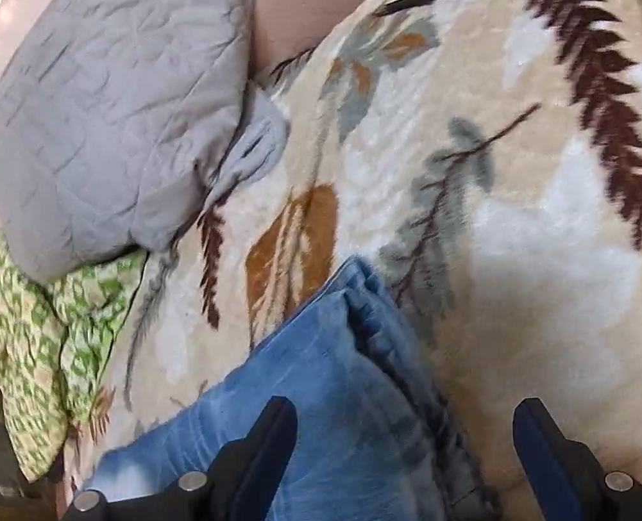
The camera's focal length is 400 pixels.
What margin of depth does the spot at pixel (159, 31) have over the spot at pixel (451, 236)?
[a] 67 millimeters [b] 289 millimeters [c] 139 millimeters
c

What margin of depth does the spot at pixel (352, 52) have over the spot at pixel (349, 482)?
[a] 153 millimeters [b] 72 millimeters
a

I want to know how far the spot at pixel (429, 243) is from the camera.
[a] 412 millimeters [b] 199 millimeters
b

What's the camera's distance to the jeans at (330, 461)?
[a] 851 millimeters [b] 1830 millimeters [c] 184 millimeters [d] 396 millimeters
c

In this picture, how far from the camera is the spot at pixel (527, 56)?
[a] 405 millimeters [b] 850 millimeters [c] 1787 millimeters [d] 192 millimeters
d

